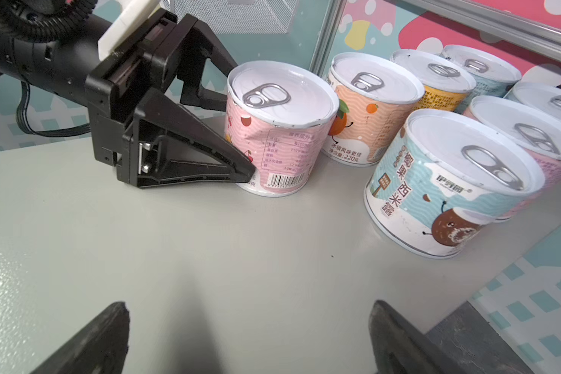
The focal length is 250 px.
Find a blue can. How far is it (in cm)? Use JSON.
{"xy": [449, 182], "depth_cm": 13.9}
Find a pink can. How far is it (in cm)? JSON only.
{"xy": [278, 127], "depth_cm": 15.2}
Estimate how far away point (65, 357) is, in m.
0.07
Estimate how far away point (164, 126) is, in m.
0.14
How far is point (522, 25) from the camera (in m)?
0.40
